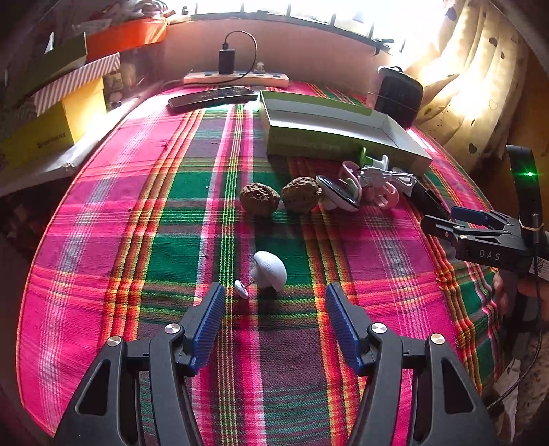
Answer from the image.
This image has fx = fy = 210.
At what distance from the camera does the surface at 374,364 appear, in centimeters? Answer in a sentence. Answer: Looking through the camera, the surface at 374,364 is about 5.7 cm away.
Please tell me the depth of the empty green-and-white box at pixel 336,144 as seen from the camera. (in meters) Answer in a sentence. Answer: The z-distance from the camera to the empty green-and-white box at pixel 336,144 is 0.208 m.
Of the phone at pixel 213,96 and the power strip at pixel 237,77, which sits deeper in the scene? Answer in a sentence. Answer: Between the phone at pixel 213,96 and the power strip at pixel 237,77, the one lying at greater depth is the power strip.
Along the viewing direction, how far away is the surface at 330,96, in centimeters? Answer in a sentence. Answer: The surface at 330,96 has a depth from the camera of 44.6 cm.
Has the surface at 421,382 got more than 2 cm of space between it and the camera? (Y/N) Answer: Y
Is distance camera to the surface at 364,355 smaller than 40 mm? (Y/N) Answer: N
